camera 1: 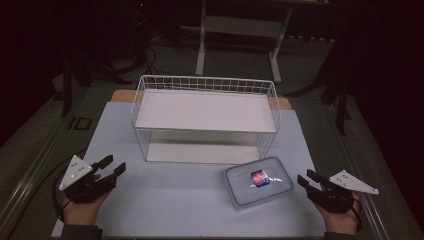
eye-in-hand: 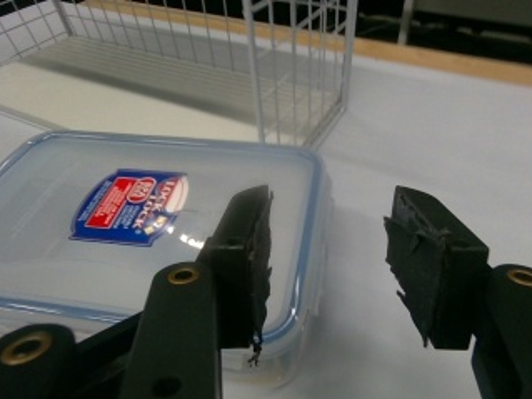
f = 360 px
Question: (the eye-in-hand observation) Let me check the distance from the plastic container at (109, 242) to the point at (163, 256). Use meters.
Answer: 0.030 metres

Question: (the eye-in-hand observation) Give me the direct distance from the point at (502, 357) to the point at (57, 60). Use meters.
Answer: 0.523 metres

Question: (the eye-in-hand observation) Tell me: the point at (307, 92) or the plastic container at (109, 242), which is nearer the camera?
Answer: the plastic container at (109, 242)

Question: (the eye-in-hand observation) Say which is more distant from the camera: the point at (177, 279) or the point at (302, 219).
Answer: the point at (302, 219)

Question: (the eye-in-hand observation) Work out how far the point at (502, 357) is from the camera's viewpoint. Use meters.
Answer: 0.060 metres

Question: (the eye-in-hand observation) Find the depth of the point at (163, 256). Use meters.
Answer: 0.171 metres

